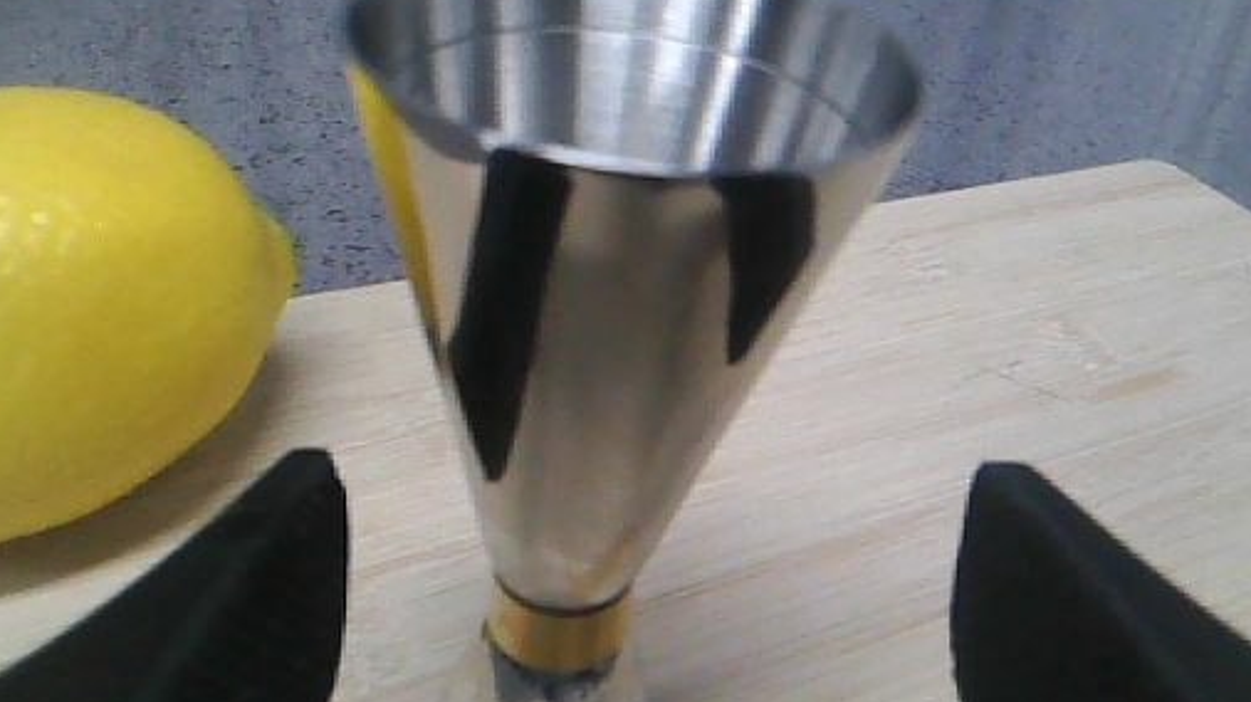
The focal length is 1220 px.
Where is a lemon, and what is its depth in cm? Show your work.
Position in the image: (82, 280)
Opposite edges: (82, 92), (82, 512)
Span in pixels = 512 - 92 = 420 px
Physical span ~ 6.3 cm
Depth = focal length * physical span / span in pixels = 1220 * 6.3 / 420 = 18.3 cm
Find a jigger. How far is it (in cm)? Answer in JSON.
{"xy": [631, 137], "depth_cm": 11.2}
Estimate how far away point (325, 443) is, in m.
0.220
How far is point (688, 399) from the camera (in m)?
0.095
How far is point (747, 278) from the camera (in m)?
0.086
